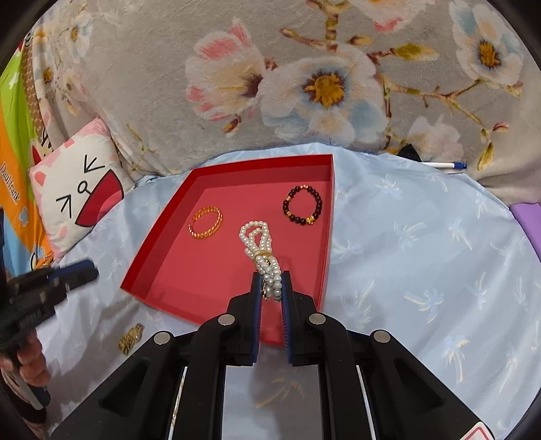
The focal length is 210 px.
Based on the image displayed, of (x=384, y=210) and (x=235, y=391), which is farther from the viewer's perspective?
(x=384, y=210)

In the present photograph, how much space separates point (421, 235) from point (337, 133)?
233 mm

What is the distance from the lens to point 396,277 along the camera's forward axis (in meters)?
0.195

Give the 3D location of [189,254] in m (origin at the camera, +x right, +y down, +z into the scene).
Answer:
(-0.119, 0.038, 0.285)

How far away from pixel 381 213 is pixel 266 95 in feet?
0.880

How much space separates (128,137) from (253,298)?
60.7 cm

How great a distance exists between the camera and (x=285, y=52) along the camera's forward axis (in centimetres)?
23.5

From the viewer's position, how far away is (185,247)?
0.969 feet

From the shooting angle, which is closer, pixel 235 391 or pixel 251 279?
pixel 235 391

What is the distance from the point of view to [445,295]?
164 millimetres

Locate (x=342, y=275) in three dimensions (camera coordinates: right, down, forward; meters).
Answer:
(0.076, 0.052, 0.215)

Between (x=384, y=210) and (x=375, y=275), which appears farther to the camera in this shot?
(x=384, y=210)

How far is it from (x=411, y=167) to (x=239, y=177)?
29.2cm

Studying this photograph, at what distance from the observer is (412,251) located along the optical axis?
0.204 m

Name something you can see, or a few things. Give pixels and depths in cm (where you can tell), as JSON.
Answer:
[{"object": "gold bracelet", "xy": [206, 223]}, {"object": "red tray", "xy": [162, 250], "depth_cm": 28.6}, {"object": "grey floral blanket", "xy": [304, 84], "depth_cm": 27.7}, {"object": "dark bead bracelet", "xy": [302, 204]}, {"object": "cartoon pillow", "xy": [78, 200]}, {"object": "white pearl bracelet", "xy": [260, 244]}]

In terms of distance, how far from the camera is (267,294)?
4.72 inches

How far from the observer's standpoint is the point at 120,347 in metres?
0.192

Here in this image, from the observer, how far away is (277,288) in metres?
0.118
